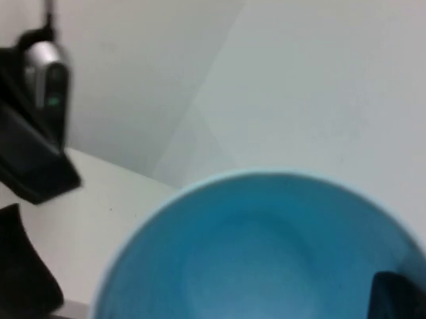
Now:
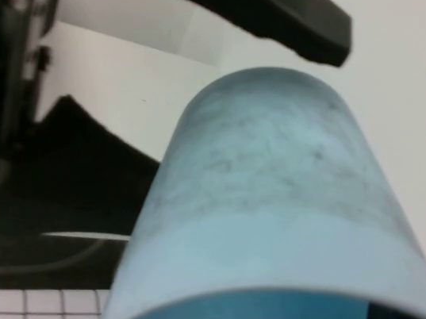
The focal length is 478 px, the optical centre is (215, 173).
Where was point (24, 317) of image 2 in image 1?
out of view
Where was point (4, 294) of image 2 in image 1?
out of view
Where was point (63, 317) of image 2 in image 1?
out of view
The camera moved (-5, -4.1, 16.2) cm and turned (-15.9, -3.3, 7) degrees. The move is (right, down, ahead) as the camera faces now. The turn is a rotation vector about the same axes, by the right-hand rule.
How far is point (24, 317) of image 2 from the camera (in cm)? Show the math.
Match in image 1: out of view, so can't triangulate
Depth by eye ≈ 50.4 cm
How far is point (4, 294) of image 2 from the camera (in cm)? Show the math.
Match in image 1: out of view, so can't triangulate
Depth by eye ≈ 51.6 cm
